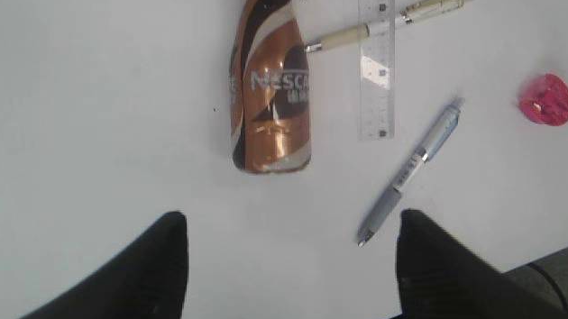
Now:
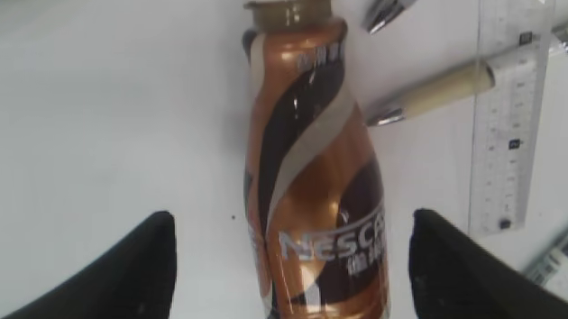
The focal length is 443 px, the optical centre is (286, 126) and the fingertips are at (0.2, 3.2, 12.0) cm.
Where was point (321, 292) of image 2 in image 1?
[273, 111]
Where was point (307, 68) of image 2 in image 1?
out of view
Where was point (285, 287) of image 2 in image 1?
[251, 110]
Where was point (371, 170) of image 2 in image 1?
[301, 50]
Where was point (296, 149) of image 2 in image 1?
[264, 25]
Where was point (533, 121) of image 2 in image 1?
[391, 58]
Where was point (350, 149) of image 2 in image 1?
[291, 33]
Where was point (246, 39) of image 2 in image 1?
out of view
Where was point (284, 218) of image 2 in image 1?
[255, 63]
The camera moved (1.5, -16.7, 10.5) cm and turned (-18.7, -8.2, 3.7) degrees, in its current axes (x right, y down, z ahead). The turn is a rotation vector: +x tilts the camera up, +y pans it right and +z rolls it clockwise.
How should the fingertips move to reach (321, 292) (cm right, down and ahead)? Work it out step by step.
Match in image 1: (273, 111)
Lens distortion: small
Without the rotation = (273, 111) rotated by (18.7, 8.2, -3.7) degrees = (332, -43)
Parallax in y = -43 − 292 = -335 px
Pixels from centre = -43 − 126 = -169 px
Depth = (focal length × move down − pixels from centre × move ahead) / parallax = (443 × (-16.7) − (-169) × 10.5) / (-335) = (-7398.1 − (-1774.5)) / (-335) = -5623.6 / (-335) = 16.8 cm
Right of the camera = (x − centre x) × depth / focal length = (321 − 286) × 16.8 / 443 = 1.3 cm
Down from the camera = (y − centre y) × depth / focal length = (292 − 126) × 16.8 / 443 = 6.3 cm
Offset = (right, down, depth) − fingertips = (1.3, 6.3, 16.8) − (0.2, 3.2, 12.0) = (1.1, 3.1, 4.8) cm
If I closed now, would that point be between the fingertips? no
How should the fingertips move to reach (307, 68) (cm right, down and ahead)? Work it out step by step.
Match in image 1: out of view, so can't triangulate
Depth by eye ≈ 14.7 cm
Right of the camera = (x − centre x) × depth / focal length = (307 − 286) × 14.7 / 443 = 0.7 cm
Down from the camera = (y − centre y) × depth / focal length = (68 − 126) × 14.7 / 443 = -1.9 cm
Offset = (right, down, depth) − fingertips = (0.7, -1.9, 14.7) − (0.2, 3.2, 12.0) = (0.5, -5.1, 2.7) cm
If I closed now, would that point be between the fingertips? no
